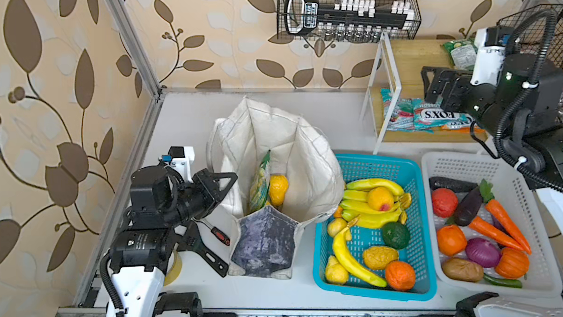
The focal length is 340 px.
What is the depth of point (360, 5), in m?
0.833
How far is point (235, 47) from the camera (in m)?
1.121
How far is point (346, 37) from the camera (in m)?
0.903
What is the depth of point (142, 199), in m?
0.543
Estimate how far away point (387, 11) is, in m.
0.835
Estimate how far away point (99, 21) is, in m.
0.935
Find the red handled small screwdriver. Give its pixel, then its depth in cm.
(216, 232), 89.2 cm
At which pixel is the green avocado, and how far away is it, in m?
(396, 234), 0.831 m
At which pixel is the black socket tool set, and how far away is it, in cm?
(349, 20), 84.8 cm
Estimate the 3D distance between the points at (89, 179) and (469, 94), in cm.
90.3
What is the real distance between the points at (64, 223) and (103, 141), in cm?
24.1
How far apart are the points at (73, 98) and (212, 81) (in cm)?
47.6
